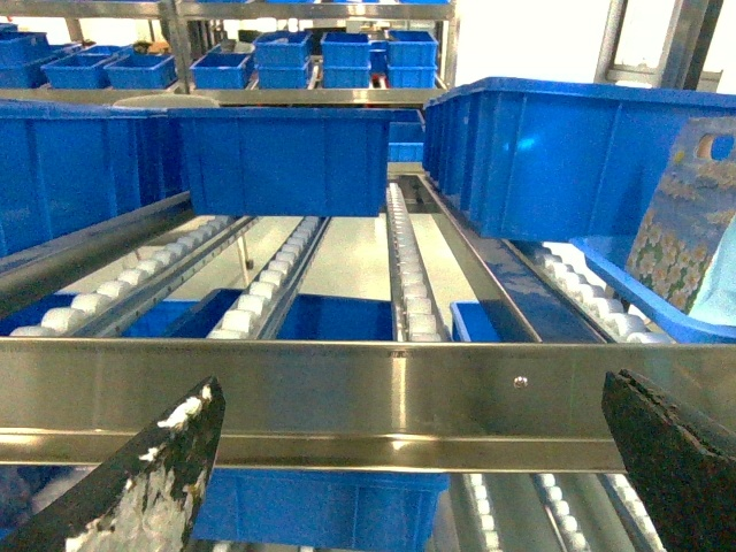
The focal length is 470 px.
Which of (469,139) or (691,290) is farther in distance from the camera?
(469,139)

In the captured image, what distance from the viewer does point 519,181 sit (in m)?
0.50

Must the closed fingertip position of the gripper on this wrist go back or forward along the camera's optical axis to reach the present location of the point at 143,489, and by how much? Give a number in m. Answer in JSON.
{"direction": "back", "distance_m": 0.032}

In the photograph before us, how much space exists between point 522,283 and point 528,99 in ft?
0.66

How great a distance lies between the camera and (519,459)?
0.30 metres

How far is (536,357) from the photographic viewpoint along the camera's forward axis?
0.28 metres

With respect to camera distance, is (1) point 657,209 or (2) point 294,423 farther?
(1) point 657,209

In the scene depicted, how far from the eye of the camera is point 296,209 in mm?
748

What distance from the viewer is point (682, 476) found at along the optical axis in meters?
0.08

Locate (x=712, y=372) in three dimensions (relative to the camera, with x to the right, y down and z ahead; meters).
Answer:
(0.208, 0.055, 0.286)

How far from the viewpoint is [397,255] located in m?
0.57

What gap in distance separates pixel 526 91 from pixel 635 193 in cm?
17.1

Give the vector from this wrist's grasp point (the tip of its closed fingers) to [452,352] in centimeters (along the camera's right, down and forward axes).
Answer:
(3.5, 1.8, 17.8)

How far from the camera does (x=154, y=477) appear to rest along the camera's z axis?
7.1cm

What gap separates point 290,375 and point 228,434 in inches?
2.44

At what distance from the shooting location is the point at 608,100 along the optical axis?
0.47 meters

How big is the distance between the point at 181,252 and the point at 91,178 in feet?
0.48

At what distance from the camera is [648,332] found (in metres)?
0.34

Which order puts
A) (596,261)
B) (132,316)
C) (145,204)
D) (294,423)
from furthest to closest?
(145,204), (132,316), (596,261), (294,423)

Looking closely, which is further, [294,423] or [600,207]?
[600,207]

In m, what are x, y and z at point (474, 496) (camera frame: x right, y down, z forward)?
(0.180, 0.400, 0.867)

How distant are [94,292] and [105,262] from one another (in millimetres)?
56

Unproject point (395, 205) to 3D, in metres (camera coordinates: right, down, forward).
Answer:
(0.029, -0.145, 0.841)

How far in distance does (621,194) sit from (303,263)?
14.76 inches

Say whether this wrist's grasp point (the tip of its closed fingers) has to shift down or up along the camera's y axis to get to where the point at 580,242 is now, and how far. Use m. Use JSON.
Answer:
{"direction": "up", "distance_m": 0.068}

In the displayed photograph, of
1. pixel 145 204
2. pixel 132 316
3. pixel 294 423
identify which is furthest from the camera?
pixel 145 204

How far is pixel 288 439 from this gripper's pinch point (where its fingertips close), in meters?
0.23
